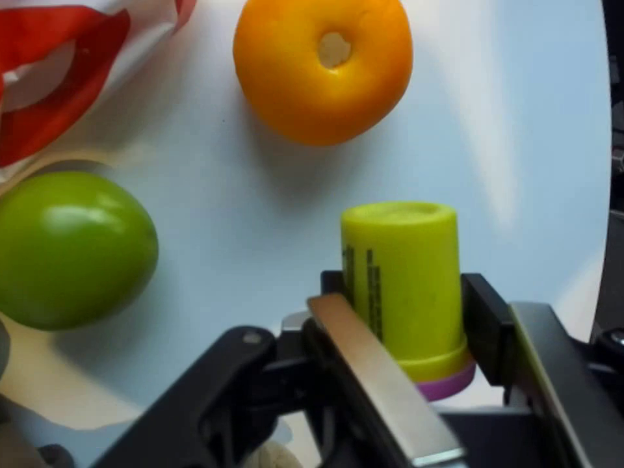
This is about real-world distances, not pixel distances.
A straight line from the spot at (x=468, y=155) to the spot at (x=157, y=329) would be 19 cm long.
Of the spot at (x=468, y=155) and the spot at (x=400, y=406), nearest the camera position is the spot at (x=400, y=406).
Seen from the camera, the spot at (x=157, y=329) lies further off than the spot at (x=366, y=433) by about 17 cm.
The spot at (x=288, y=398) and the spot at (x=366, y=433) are 4 cm apart.
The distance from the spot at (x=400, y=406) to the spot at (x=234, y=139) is 18 cm.
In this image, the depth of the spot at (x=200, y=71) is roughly 23 cm.
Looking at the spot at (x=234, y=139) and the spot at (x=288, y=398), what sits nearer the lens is the spot at (x=288, y=398).
